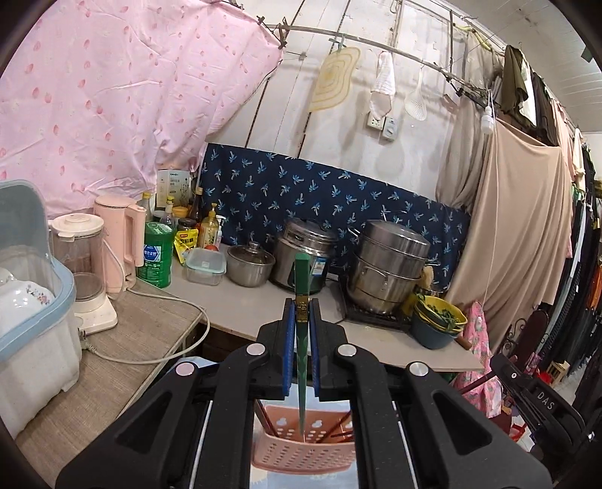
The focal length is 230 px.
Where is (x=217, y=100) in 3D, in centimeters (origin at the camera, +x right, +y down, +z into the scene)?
(-37.6, -63.5, 83.7)

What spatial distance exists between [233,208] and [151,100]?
27.56 inches

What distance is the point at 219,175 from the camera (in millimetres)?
1101

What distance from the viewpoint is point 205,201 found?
1123 millimetres

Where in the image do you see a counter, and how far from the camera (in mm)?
(240, 301), 741 mm

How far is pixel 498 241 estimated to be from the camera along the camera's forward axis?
911 mm

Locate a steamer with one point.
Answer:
[387, 263]

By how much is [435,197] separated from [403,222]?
325 millimetres

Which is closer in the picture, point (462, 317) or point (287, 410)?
point (287, 410)

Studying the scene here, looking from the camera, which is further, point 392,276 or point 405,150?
point 405,150

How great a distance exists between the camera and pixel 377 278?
2.569ft

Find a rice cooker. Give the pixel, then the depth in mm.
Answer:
(288, 255), 882 mm

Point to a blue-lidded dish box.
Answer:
(30,301)

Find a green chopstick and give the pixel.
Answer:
[302,339]

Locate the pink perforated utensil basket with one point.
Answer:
(301,451)

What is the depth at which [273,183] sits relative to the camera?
1.09 m

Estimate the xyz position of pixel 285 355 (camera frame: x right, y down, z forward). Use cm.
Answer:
(-0.6, 4.1, 7.8)

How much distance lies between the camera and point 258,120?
1112 millimetres

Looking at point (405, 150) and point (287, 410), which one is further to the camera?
point (405, 150)

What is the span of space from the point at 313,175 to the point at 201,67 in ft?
2.38

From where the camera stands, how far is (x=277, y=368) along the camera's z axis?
0.07 metres

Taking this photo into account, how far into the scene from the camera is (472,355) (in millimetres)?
715
